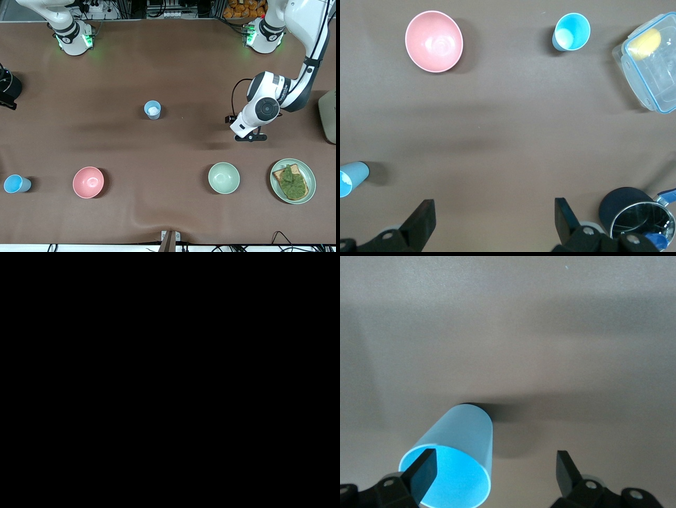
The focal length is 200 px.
* **range to the blue cup near (453, 461) from gripper tips (centimeters):** 8
